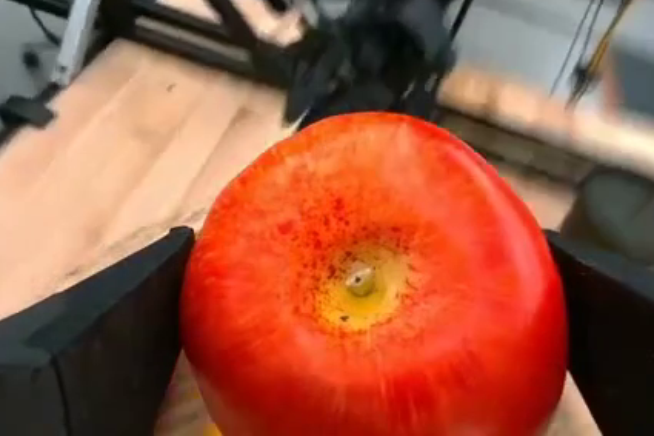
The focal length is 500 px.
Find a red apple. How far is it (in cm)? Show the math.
Pixel: (376, 311)
Edge pixels: (186, 274), (556, 274)
Apparent span = 556 - 186 = 370 px
Real span ~ 6.3 cm
Distance = focal length * real span / apparent span = 500 * 6.3 / 370 = 8.5 cm
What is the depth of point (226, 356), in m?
0.079
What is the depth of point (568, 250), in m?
0.093
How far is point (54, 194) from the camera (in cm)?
49.2
